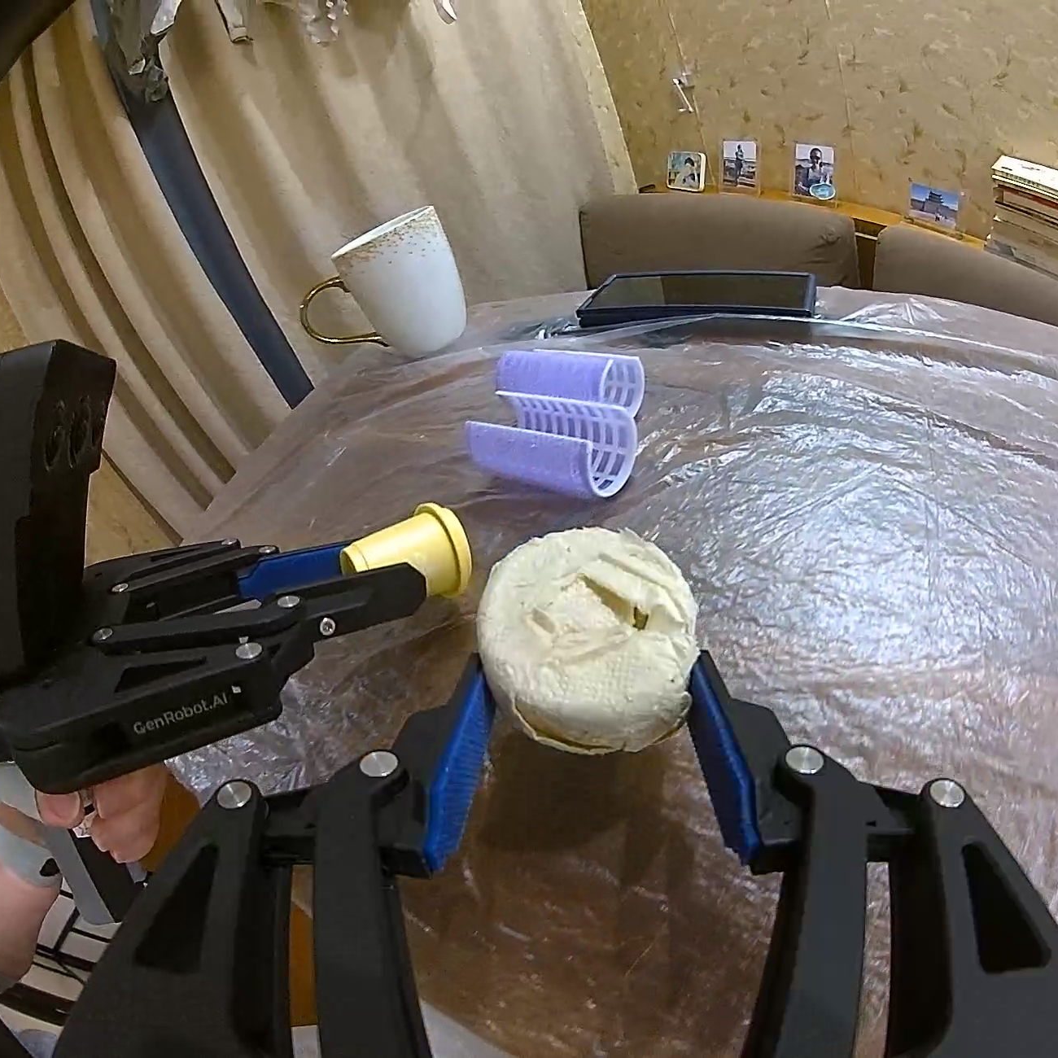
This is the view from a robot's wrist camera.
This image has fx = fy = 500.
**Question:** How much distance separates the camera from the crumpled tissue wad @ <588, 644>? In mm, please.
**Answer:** From the viewpoint of this photo, the crumpled tissue wad @ <588, 644> is 103 mm away.

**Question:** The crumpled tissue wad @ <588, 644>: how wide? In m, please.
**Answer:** The crumpled tissue wad @ <588, 644> has a width of 0.047 m.

